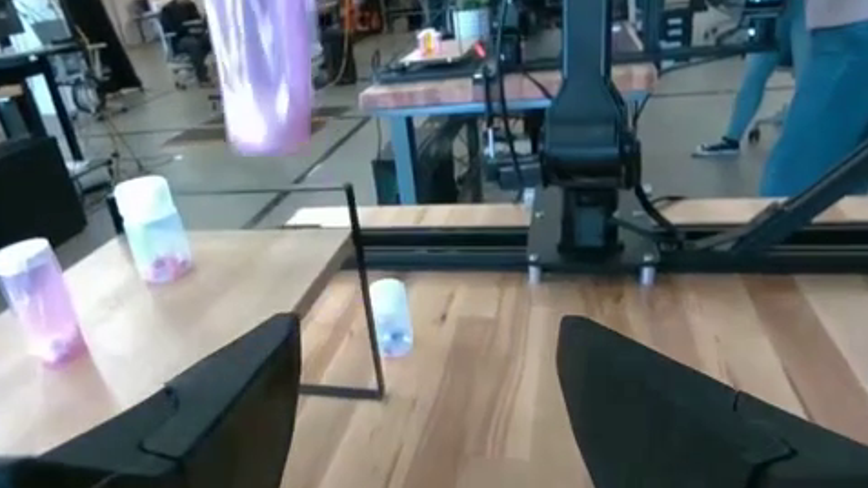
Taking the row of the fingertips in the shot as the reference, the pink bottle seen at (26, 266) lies above it.
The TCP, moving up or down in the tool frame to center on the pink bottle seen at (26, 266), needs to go 5.4 cm down.
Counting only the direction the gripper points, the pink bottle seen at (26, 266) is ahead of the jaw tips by 16.8 cm.
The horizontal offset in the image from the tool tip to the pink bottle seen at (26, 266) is 18.8 cm to the left.
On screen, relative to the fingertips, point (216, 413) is lower.
